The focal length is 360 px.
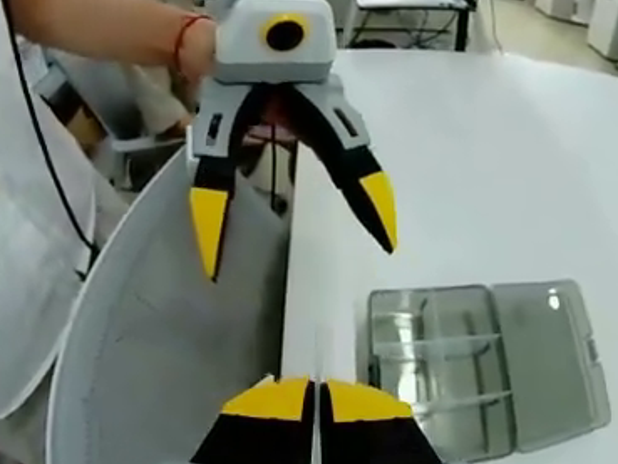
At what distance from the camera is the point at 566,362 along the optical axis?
0.256 metres

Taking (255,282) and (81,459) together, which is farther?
(255,282)

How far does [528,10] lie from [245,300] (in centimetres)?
480.5

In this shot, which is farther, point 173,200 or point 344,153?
point 173,200

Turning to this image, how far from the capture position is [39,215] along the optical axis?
22.5 centimetres

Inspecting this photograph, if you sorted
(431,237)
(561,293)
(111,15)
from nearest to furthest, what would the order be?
1. (111,15)
2. (561,293)
3. (431,237)

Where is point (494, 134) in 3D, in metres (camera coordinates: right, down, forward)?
(0.297, -0.154, 0.498)

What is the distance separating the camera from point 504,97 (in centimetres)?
56.6

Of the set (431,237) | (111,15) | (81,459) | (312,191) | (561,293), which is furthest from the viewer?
(312,191)

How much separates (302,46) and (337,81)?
51 millimetres

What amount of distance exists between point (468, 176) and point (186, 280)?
37.5 cm

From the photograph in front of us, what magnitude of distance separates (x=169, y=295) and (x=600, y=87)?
38.61 inches

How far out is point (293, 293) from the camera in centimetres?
36.3

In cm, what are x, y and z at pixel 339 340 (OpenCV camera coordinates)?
(2.8, 10.4, 32.7)

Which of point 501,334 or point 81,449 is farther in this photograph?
point 501,334

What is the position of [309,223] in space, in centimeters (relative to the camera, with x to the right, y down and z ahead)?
(0.0, -1.0, 42.1)

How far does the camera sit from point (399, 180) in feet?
1.483

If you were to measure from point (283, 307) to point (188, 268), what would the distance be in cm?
12.8

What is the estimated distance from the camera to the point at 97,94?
775 mm

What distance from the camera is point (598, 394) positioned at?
224mm

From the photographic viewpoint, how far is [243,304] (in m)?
0.349

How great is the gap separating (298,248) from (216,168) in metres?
0.220

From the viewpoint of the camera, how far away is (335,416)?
0.087 meters
